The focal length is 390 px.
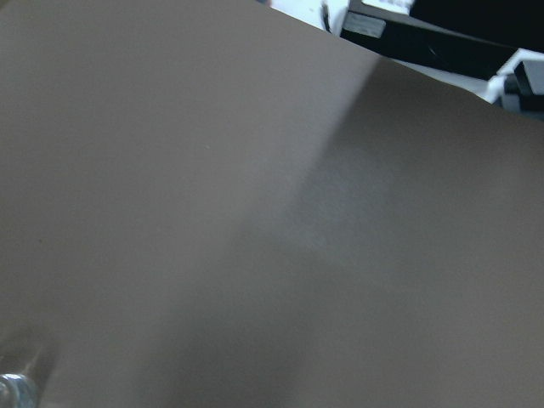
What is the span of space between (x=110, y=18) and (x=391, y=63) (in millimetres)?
334

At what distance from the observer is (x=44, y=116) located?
410mm

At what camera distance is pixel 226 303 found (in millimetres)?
352

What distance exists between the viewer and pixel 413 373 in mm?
338

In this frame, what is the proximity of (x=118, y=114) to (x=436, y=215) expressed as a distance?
1.127 ft

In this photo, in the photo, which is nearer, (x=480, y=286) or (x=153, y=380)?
(x=153, y=380)

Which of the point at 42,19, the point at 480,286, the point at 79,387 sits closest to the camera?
the point at 79,387

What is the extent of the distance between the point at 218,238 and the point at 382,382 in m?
0.191

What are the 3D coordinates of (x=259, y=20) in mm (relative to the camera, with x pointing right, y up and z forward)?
(-16, 218, 470)

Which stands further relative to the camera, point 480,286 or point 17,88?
point 17,88

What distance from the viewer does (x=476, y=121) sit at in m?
0.433

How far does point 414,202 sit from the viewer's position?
0.395m

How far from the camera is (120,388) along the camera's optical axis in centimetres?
32.4

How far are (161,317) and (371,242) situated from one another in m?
0.206

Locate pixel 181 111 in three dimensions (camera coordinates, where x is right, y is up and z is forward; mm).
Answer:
(-98, 97, 420)

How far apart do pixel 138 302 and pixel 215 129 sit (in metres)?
0.187

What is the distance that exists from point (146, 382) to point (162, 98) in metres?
0.280

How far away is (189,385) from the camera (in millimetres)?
327

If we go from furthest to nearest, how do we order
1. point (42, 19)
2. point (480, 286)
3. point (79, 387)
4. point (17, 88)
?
point (42, 19) > point (17, 88) > point (480, 286) > point (79, 387)

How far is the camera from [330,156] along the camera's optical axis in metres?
0.409

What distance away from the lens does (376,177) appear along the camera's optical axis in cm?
40.3

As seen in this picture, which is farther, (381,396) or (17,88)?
(17,88)

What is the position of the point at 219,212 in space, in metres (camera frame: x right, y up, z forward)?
(-0.052, -0.009, 0.382)
